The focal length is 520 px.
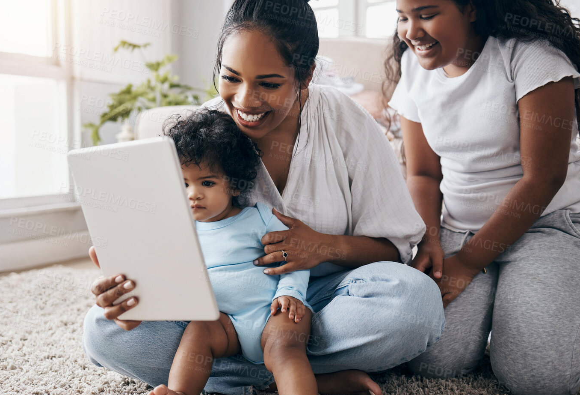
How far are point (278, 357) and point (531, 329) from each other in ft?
1.77

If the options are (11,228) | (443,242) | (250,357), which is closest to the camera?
(250,357)

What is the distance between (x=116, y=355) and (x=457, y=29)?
96 centimetres

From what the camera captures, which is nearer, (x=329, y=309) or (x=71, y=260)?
(x=329, y=309)

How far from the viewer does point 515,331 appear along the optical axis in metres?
1.08

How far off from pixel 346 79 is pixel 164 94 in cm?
104

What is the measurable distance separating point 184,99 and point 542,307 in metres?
2.22

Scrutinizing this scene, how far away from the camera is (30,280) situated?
6.47 feet

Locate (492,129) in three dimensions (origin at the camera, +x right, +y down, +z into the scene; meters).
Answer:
(0.45, -0.15, 1.18)

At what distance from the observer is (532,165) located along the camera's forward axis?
1.11 m

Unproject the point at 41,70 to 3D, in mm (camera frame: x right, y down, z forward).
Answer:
(-1231, -631, 2514)

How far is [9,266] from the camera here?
7.34 ft

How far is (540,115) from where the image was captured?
1.09 metres

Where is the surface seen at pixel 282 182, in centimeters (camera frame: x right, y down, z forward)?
(-2, -3, 117)

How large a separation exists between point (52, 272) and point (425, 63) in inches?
67.5

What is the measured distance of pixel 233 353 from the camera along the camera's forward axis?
999 millimetres

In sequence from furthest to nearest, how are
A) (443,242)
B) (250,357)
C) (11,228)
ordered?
1. (11,228)
2. (443,242)
3. (250,357)

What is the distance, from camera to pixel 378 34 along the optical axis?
3241 millimetres

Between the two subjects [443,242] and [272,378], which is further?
[443,242]

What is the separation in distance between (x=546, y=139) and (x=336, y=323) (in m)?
0.58

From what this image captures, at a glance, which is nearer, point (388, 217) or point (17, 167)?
point (388, 217)

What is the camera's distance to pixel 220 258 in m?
1.04

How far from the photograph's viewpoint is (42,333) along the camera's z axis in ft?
4.53
